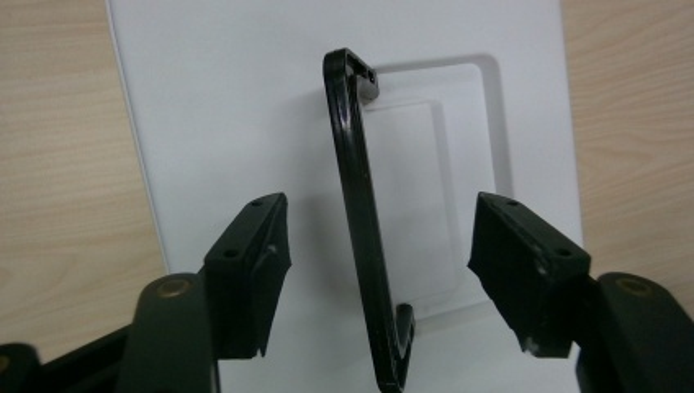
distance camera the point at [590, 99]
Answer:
31.4 cm
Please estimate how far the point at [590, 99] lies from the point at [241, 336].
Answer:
35.8 cm
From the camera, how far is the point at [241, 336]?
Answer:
7.3 cm
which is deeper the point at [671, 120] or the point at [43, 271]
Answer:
the point at [671, 120]
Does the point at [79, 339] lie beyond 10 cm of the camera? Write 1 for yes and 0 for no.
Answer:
1
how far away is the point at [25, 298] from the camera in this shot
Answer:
25.0 cm
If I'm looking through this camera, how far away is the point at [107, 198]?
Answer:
25.2 cm
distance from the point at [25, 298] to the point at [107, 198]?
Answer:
9.1 cm
